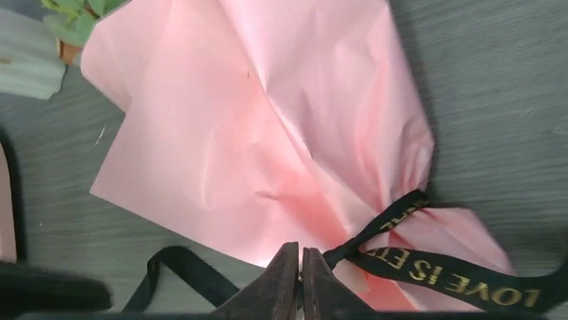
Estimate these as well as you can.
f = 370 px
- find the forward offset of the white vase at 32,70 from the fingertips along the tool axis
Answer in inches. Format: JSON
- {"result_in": 10.5}
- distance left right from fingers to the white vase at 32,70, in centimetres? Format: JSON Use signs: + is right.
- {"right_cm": -27.7}
